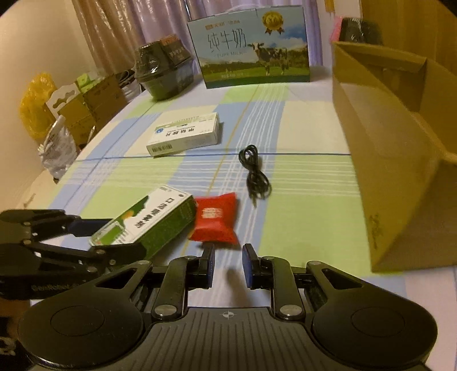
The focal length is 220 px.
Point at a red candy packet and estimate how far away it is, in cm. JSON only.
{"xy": [216, 213], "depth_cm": 21.2}
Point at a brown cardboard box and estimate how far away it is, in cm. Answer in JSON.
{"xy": [394, 99], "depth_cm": 10.1}
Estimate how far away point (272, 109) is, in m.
0.38
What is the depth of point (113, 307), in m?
0.05
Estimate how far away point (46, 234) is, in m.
0.15
